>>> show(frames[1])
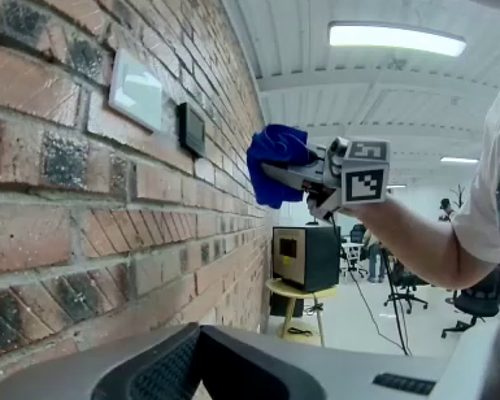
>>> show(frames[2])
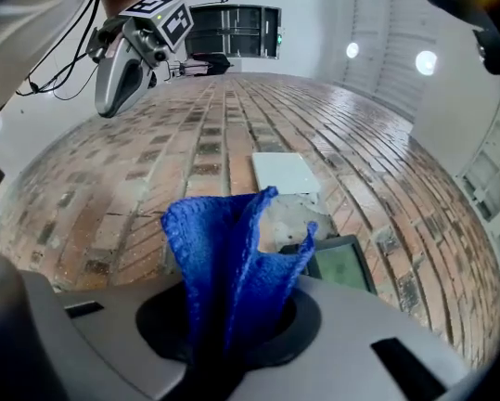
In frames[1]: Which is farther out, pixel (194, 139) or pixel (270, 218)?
Pixel (270, 218) is the more distant one.
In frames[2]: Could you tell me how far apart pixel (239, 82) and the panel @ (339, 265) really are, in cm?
Around 141.2 cm.
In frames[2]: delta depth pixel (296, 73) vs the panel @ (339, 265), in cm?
Roughly 240.8 cm farther from the camera.
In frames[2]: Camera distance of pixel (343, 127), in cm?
It's about 38.6 cm away.
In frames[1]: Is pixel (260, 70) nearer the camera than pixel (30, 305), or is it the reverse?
Pixel (30, 305) is closest.
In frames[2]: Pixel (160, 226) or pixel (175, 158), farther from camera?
Looks like pixel (175, 158).
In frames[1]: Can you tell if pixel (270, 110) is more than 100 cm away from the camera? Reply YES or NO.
YES
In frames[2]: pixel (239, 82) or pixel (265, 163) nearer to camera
It looks like pixel (265, 163) is nearer.
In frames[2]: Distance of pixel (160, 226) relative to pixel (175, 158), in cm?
Roughly 14.0 cm in a straight line.
